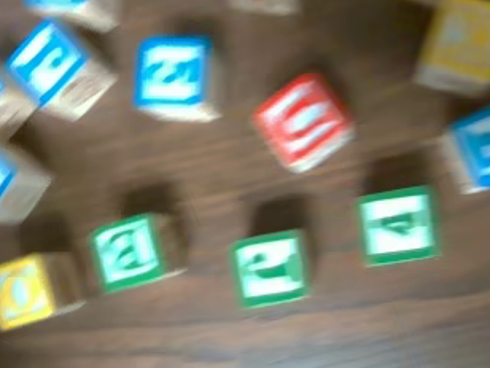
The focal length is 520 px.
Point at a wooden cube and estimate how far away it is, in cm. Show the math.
Location: (32, 284)
Opposite edges: (24, 257), (43, 319)
Span in the image = sqrt((43 - 24)^2 + (319 - 257)^2) = 65 px
True span ≈ 3.1 cm
Depth = focal length * true span / span in the image = 520 * 3.1 / 65 = 24.8 cm
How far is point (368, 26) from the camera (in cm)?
24.6
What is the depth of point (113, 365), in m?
0.274
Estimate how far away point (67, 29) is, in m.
0.268
